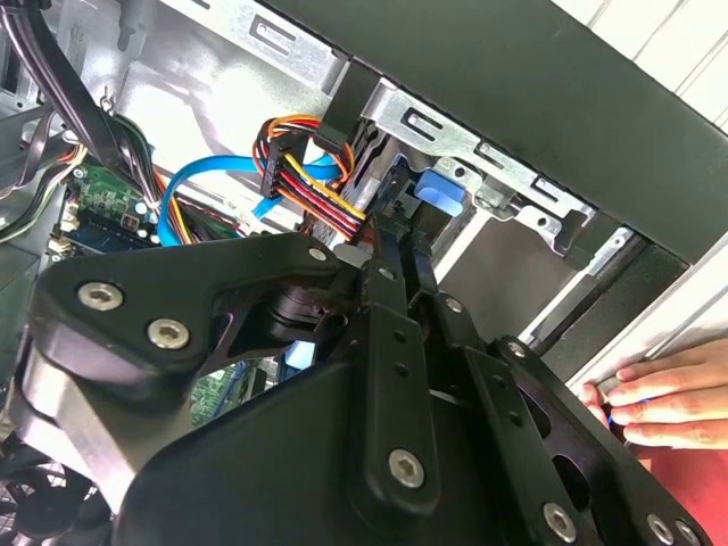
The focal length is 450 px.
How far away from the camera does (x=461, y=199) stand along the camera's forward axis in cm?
15.1

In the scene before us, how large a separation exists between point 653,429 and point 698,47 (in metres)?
0.291

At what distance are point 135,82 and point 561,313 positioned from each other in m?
0.278

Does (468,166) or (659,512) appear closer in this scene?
(659,512)

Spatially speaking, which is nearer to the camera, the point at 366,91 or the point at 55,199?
the point at 366,91

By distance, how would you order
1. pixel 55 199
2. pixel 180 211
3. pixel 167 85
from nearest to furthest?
pixel 180 211 < pixel 167 85 < pixel 55 199

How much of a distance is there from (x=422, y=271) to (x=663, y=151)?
8.0cm

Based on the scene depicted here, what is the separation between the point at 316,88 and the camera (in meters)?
0.127

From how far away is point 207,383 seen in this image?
0.392m

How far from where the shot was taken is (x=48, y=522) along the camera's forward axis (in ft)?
1.036

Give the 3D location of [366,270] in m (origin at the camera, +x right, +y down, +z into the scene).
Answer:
(0.001, 0.000, 0.124)

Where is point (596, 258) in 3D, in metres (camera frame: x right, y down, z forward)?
(0.082, -0.004, 0.157)

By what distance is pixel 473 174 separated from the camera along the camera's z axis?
0.150 meters

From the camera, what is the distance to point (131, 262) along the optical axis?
0.081 meters

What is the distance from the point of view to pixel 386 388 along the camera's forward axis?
7.8 cm

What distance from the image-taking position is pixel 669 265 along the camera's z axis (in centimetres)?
15.1

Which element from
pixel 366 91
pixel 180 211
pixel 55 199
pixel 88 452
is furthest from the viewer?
pixel 55 199

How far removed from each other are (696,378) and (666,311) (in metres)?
0.058

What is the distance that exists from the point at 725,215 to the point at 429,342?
0.351 feet

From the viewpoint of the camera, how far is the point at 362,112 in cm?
12.9

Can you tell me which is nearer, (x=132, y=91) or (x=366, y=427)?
(x=366, y=427)

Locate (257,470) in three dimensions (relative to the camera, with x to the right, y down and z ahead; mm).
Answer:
(-15, 28, 62)

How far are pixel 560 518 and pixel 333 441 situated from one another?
1.44 inches
